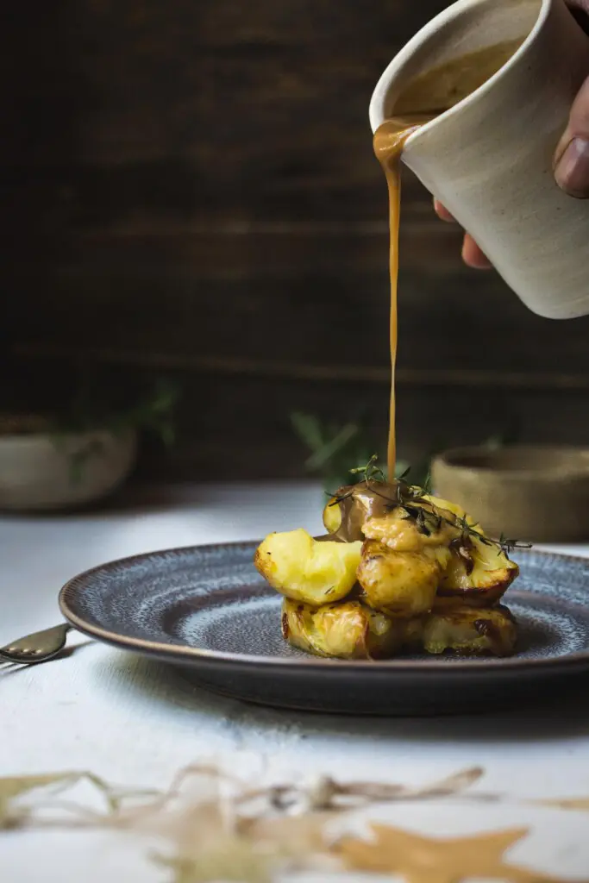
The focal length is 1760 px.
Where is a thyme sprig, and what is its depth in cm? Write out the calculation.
Position in the image: (424, 509)
Edge pixels: (350, 472), (529, 547)
Size in pixels = √((529 - 350)² + (547 - 472)²) = 194 px
True size ≈ 7.5 cm
Distance from the camera = focal length × true size / size in pixels = 1760 × 7.5 / 194 = 68.0 cm
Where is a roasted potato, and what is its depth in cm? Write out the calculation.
Position in the image: (347, 630)
Edge pixels: (282, 623), (419, 637)
Size in pixels = √((419 - 282)² + (637 - 623)²) = 138 px
True size ≈ 5.0 cm
Distance from the camera = focal length × true size / size in pixels = 1760 × 5.0 / 138 = 63.8 cm
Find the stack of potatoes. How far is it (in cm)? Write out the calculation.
Position in the image: (391, 578)
Edge pixels: (255, 563), (506, 588)
Size in pixels = √((506 - 255)² + (588 - 563)²) = 252 px
True size ≈ 9.3 cm
Distance from the camera = focal length × true size / size in pixels = 1760 × 9.3 / 252 = 65.0 cm
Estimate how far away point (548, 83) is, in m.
0.67
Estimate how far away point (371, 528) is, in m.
0.66
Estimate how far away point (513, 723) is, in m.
0.60
